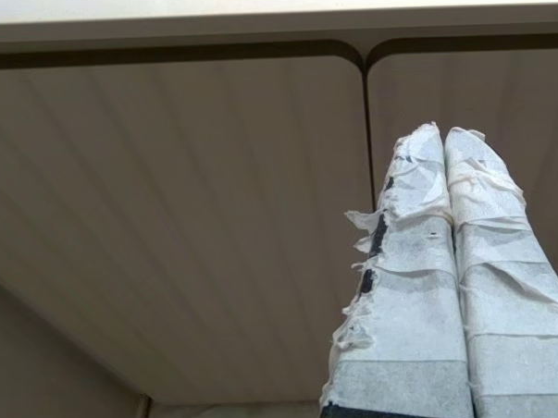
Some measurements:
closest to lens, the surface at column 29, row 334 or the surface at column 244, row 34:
the surface at column 244, row 34
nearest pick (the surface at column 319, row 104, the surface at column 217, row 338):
the surface at column 319, row 104
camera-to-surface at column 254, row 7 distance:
15.1 inches
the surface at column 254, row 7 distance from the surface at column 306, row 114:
3.7 inches
